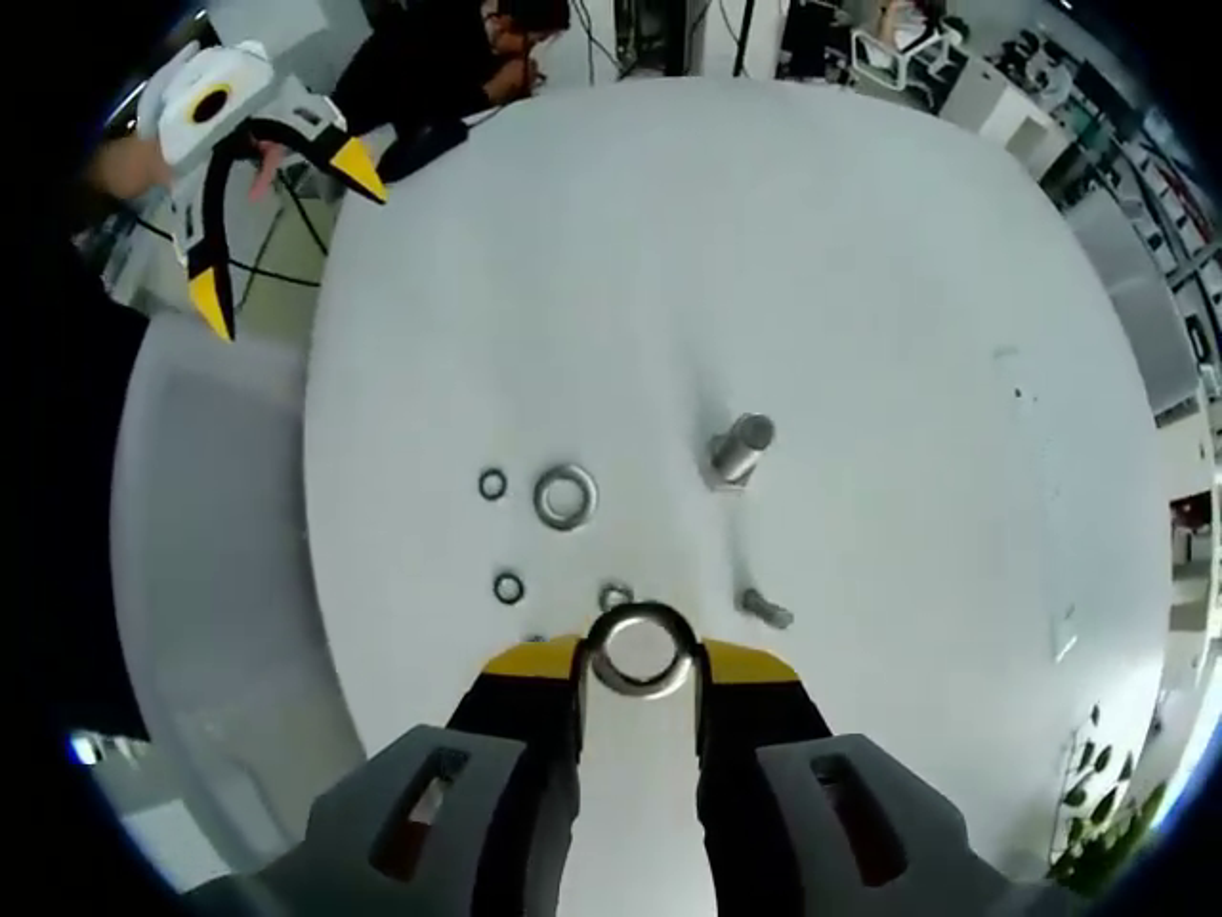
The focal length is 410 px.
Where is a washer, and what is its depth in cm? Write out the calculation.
Position in the image: (566, 472)
Edge pixels: (565, 465), (565, 530)
Size in pixels = 530 - 465 = 65 px
Physical size ≈ 3.7 cm
Distance = focal length · physical size / size in pixels = 410 · 3.7 / 65 = 23.3 cm
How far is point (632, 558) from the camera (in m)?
0.218
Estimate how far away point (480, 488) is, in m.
0.228
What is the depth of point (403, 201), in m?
0.289
